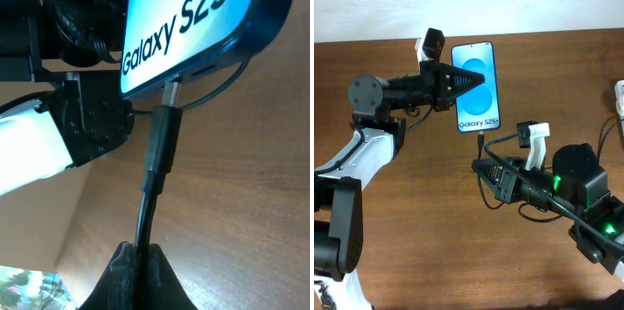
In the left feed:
Comparing how far the surface at (8, 138) and the charger plug at (161, 141) are from the camera, the farther is the surface at (8, 138).
Measured point to point, the charger plug at (161, 141) and the surface at (292, 286) are 31 cm apart.
The surface at (60, 275) is farther from the camera than the surface at (292, 286) by 50 cm.
The photo places the surface at (55, 180) at a depth of 86 cm.
The z-distance from the camera to the surface at (217, 213) is 43 cm.
In this image, the depth of the surface at (242, 139) is roughly 44 cm.
In camera coordinates, the surface at (22, 212) has a depth of 81 cm.
